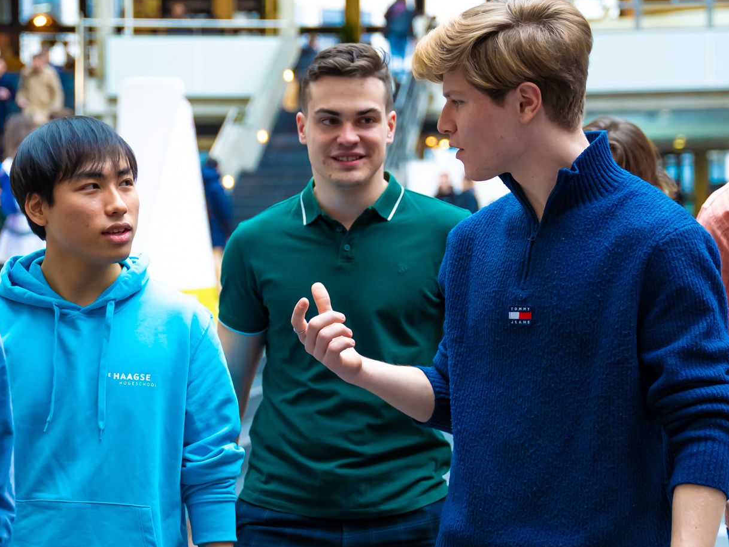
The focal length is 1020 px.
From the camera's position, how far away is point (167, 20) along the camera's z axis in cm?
2263

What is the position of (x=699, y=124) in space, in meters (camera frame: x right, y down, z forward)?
(7.66, -3.40, 23.43)

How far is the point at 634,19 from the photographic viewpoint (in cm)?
2187

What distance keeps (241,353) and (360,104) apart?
818mm

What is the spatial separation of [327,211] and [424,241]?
0.30 meters

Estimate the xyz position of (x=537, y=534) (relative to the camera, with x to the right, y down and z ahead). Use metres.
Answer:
(0.31, 0.47, 1.86)

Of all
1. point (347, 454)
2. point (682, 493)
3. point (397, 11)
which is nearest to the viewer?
point (682, 493)

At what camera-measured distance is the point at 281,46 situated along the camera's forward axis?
21.9 meters

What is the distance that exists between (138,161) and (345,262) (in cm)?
305

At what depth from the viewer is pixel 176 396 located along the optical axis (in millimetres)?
2346

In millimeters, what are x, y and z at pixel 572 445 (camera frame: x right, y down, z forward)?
(374, 309, 1849)

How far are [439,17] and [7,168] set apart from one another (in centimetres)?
2017

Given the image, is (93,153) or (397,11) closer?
(93,153)

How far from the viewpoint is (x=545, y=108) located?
1.92m

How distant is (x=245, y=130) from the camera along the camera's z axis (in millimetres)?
17492

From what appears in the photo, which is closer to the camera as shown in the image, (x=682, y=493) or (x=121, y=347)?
(x=682, y=493)

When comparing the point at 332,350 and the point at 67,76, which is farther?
the point at 67,76

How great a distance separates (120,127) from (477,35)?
13.6ft

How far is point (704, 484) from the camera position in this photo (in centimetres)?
168

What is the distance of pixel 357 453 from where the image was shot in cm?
275

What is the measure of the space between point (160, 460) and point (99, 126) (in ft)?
2.71

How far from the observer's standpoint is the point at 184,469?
236cm

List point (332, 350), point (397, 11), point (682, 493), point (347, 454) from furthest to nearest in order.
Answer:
point (397, 11) > point (347, 454) > point (332, 350) > point (682, 493)
